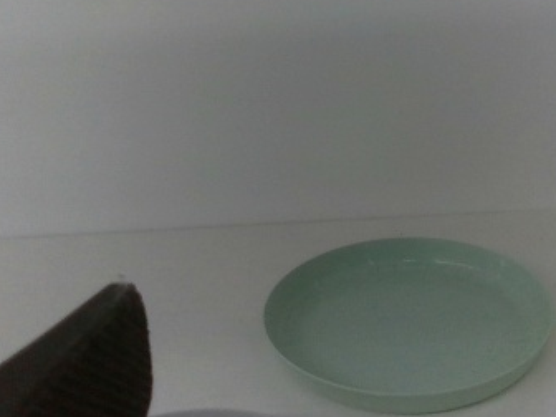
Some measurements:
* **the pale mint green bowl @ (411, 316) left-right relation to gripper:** right
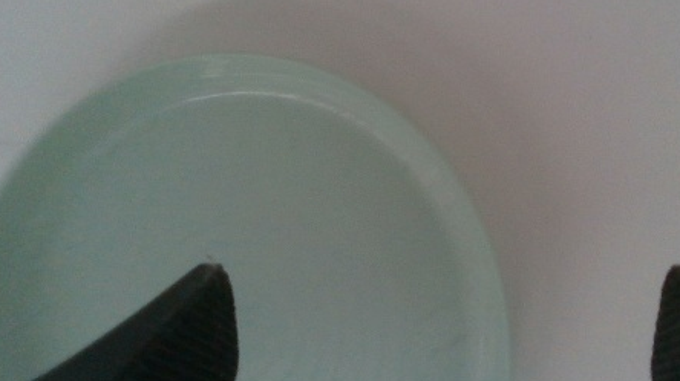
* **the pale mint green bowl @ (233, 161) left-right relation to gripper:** left
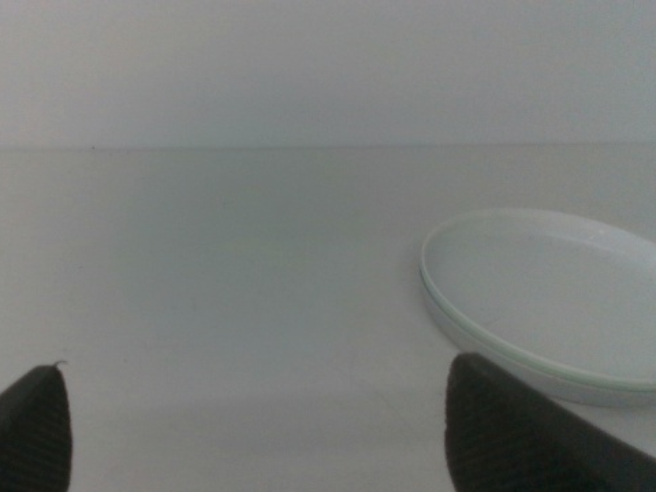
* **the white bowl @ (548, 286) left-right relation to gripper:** right
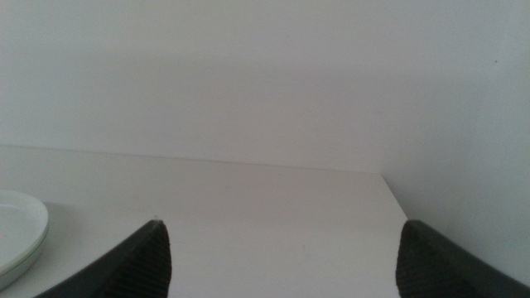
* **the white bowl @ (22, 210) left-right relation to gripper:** left
